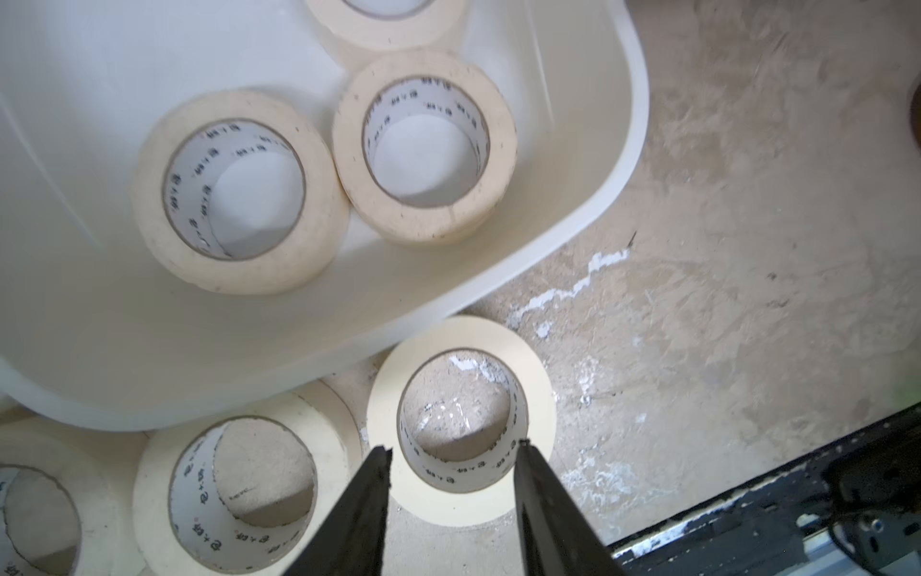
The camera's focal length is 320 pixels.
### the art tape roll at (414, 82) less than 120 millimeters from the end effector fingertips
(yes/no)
No.

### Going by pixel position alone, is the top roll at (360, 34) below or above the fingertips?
Above.

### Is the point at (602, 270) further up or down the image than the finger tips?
Up.

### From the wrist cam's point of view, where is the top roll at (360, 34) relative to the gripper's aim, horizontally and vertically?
Left: 61 millimeters, up: 127 millimeters.

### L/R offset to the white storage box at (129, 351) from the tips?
Left: 170 millimeters.

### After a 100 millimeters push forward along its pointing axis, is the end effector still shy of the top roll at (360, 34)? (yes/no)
Yes.

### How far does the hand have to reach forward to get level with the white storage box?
73 millimeters.

